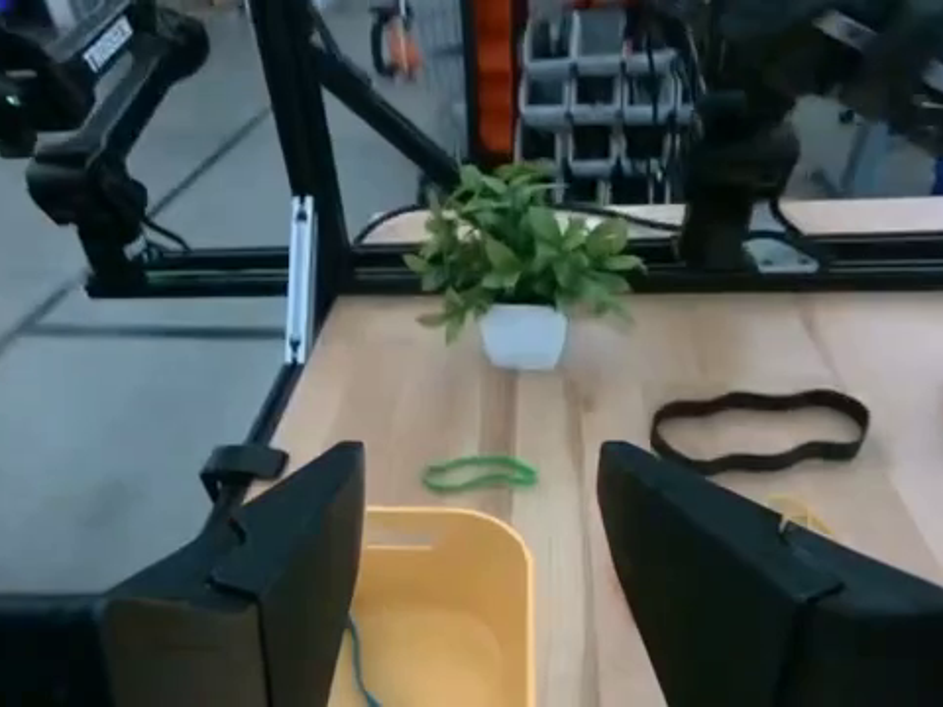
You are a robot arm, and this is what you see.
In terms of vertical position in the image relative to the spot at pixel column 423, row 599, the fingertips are further up.
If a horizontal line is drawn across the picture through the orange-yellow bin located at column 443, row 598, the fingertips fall above it.
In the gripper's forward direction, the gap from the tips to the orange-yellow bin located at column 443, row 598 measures 18.0 cm.
